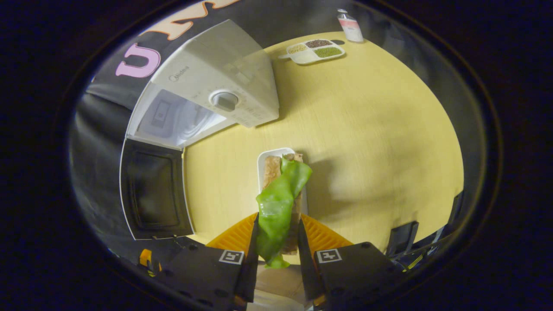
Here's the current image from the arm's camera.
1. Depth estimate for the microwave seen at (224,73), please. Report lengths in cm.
~14.0 cm.
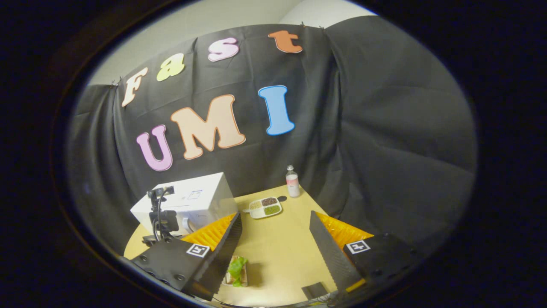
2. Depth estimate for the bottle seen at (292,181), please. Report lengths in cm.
~65.8 cm.
